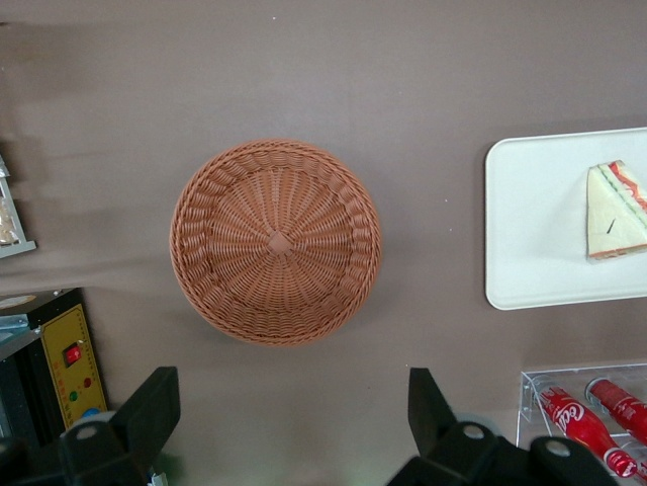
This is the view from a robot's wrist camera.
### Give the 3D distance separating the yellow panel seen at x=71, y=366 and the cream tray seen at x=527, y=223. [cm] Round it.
Close to 70cm.

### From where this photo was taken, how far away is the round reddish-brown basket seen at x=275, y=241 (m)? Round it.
Somewhere near 0.59m.

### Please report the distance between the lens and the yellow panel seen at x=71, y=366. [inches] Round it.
Depth: 22in.

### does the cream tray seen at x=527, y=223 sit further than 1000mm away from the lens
no

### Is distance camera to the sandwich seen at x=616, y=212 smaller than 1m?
yes

